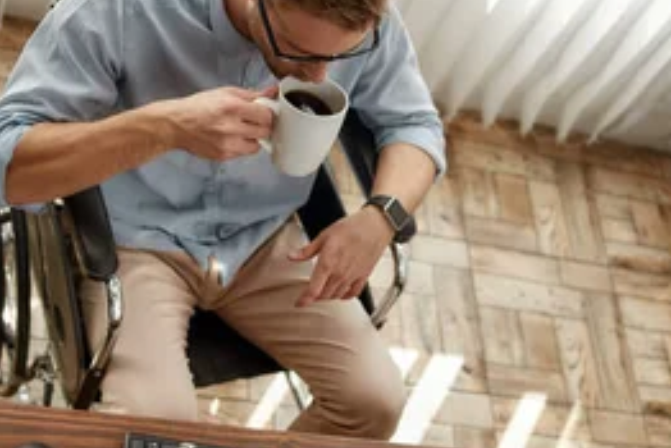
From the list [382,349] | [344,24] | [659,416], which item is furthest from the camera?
[659,416]

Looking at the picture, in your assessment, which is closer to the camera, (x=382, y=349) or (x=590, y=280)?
(x=382, y=349)

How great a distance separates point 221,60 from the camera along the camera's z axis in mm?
1777

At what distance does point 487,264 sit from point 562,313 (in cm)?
22

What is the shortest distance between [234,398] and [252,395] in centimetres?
4

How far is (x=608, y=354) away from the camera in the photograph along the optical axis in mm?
2945

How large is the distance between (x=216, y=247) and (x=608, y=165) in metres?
1.75

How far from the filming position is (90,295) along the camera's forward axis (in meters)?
1.78

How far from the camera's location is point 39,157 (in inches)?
60.7

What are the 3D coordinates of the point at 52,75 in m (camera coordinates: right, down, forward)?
(-0.39, -0.21, 1.63)

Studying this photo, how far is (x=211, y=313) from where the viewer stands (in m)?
1.99

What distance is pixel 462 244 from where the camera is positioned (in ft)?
9.83

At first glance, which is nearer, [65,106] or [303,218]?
[65,106]

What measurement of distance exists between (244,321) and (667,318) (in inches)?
59.2

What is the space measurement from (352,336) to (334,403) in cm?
12

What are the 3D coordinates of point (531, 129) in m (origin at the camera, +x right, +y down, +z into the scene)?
(0.54, -0.26, 3.31)

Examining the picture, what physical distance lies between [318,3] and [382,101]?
1.53 feet

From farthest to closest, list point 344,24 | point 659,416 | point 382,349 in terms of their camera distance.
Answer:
point 659,416 → point 382,349 → point 344,24

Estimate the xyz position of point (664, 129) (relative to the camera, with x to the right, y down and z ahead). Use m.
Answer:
(0.92, -0.26, 3.38)

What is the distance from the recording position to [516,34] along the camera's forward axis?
9.83 feet

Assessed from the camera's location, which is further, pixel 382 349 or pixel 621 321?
pixel 621 321

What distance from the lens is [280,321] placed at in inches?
76.3

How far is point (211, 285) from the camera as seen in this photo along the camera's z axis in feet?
6.21
